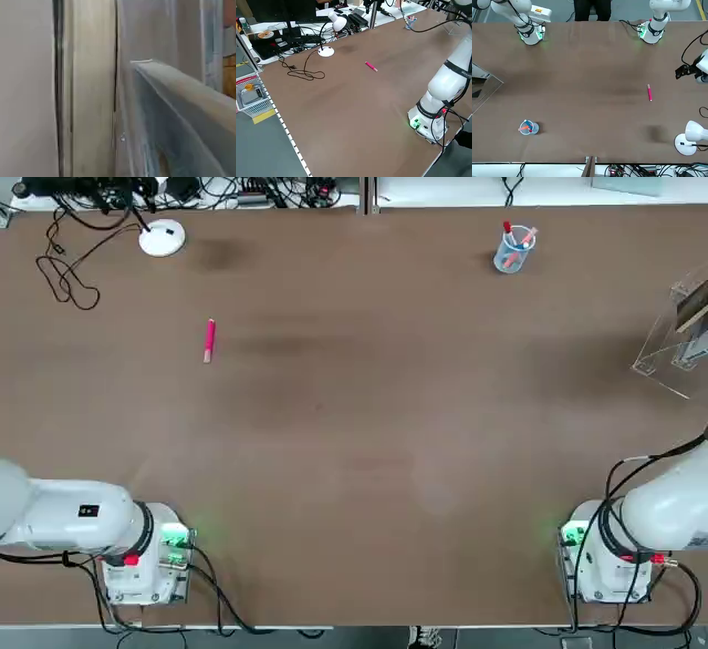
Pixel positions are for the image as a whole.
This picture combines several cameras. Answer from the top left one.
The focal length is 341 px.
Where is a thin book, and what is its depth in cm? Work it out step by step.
Pixel: (87, 145)
Opposite edges: (58, 136), (113, 134)
Span in the image = sqrt((113 - 58)^2 + (136 - 134)^2) = 55 px
True span: about 1.4 cm
Depth = focal length * true span / span in the image = 341 * 1.4 / 55 = 8.7 cm
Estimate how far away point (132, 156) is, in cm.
42.8
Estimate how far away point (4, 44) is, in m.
0.373
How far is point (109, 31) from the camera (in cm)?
8.2
